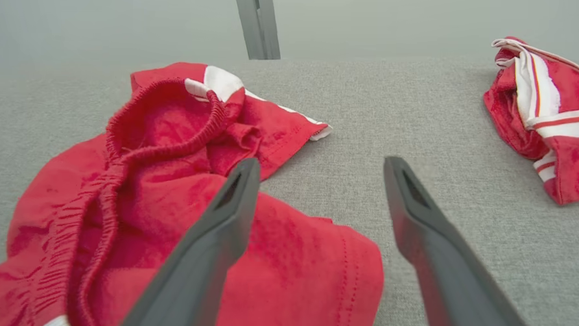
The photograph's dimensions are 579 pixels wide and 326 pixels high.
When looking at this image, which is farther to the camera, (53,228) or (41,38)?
(41,38)

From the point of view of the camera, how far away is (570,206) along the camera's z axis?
0.631 ft

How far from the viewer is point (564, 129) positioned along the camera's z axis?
0.19 metres

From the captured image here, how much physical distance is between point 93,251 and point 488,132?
28.8cm

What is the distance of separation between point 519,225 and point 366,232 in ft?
0.31

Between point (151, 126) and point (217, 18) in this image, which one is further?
point (217, 18)

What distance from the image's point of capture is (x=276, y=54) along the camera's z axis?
0.71 meters

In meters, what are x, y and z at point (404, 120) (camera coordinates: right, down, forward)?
(0.101, -0.037, 0.273)

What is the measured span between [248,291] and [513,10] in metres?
0.71

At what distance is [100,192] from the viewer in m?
0.19

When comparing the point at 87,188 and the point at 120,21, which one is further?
the point at 120,21

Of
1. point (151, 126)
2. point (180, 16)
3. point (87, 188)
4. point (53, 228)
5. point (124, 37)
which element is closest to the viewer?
point (53, 228)

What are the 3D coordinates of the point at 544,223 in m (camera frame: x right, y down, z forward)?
(0.156, 0.038, 0.186)

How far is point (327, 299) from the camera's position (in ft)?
0.48

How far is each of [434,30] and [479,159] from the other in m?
0.50

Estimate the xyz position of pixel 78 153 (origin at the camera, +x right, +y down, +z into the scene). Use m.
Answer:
(-0.149, -0.007, 0.232)

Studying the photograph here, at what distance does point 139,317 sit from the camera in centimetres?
6.0

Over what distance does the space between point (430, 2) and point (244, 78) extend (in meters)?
0.45

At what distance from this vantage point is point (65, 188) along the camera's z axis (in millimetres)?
205

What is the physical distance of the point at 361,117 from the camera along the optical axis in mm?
282

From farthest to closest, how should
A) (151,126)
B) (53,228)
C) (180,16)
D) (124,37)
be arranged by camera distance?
(124,37) > (180,16) > (151,126) > (53,228)

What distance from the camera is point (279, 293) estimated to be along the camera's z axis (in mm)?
152

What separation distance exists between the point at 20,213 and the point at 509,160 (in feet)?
1.06
